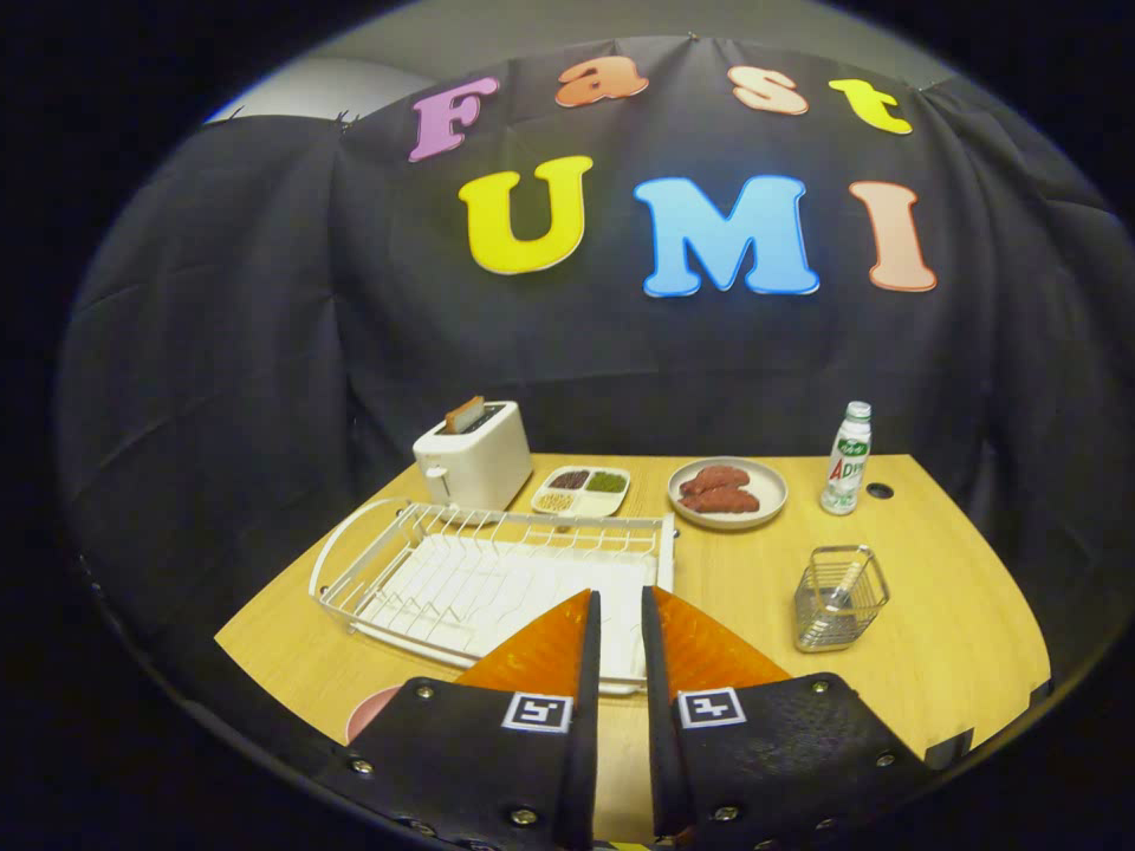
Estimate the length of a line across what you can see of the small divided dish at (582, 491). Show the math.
Real span ≈ 16.2 cm
Edges: (537, 490), (627, 493)
Span in pixels = √((627 - 537)² + (493 - 490)²) = 90 px
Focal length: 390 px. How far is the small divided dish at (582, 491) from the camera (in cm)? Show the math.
Depth = focal length × real span / span in pixels = 390 × 16.2 / 90 = 70.2 cm
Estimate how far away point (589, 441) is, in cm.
89.3
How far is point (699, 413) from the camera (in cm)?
82.7
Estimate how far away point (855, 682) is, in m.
0.258
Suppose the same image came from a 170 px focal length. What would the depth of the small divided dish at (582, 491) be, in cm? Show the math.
Depth = focal length × real span / span in pixels = 170 × 16.2 / 90 = 30.6 cm
